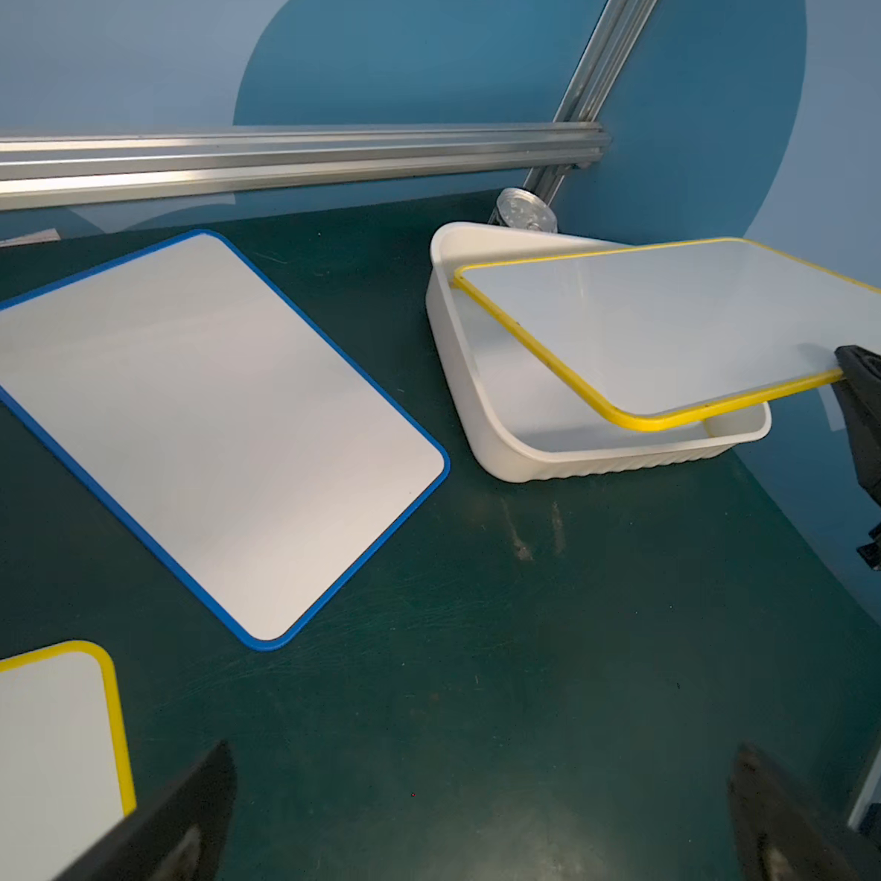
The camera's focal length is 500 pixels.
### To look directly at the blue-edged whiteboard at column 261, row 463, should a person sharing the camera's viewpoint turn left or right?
left

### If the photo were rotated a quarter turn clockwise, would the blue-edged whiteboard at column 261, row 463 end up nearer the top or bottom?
top

